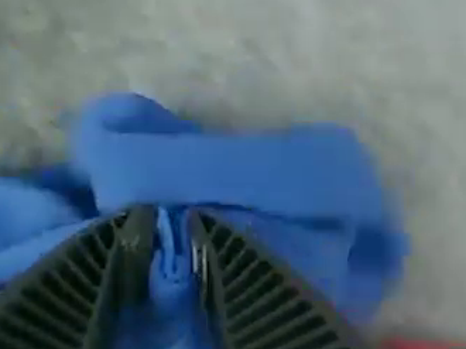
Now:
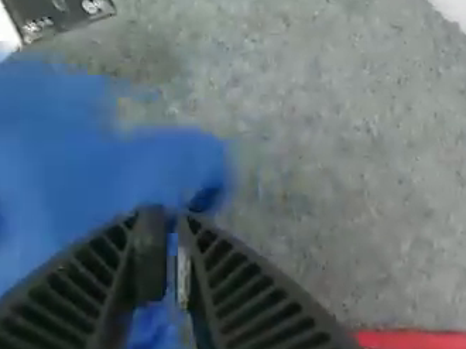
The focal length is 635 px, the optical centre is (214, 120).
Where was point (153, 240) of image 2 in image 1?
on the gripper
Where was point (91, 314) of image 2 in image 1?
on the gripper
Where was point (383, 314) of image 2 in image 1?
out of view
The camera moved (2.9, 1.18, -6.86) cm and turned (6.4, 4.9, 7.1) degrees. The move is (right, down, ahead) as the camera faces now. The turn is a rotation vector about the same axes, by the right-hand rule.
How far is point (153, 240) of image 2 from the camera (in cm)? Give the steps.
In image 1: it moves with the camera, so can't triangulate
Depth by eye ≈ 11.6 cm
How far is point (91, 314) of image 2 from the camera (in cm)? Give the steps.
In image 1: it moves with the camera, so can't triangulate
Depth by eye ≈ 9.9 cm
